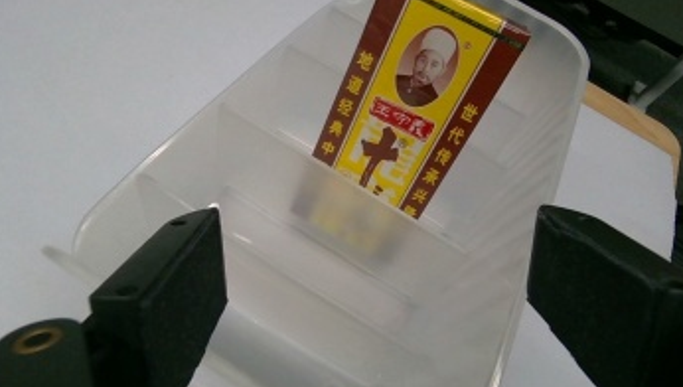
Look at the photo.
depth reading for the spot at pixel x=555, y=228 = 86 mm
depth reading for the spot at pixel x=257, y=336 = 201 mm
depth reading for the spot at pixel x=229, y=322 = 201 mm
depth reading for the spot at pixel x=666, y=123 = 1604 mm
